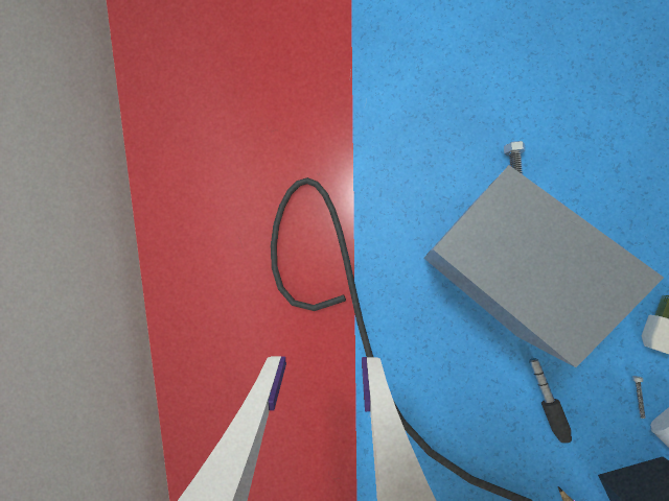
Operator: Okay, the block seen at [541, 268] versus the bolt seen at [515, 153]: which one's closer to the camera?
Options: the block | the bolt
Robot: the block
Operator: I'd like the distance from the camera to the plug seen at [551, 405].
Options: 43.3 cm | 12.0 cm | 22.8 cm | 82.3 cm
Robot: 22.8 cm
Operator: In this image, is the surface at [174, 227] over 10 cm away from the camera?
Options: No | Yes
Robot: Yes
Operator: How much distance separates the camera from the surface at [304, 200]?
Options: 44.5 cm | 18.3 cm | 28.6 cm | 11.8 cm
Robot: 28.6 cm
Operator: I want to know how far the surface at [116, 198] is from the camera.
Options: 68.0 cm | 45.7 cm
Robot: 45.7 cm
